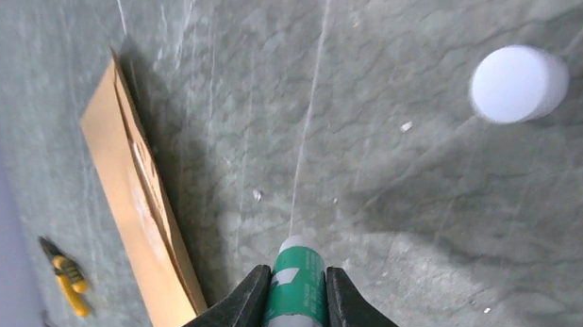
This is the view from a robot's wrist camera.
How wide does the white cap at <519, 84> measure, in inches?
0.8 in.
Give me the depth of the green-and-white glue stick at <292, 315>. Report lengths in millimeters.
108 mm.
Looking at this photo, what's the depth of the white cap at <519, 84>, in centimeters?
10.5 cm.
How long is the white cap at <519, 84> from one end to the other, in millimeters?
27 mm.
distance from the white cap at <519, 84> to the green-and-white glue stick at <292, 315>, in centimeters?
8.4 cm.
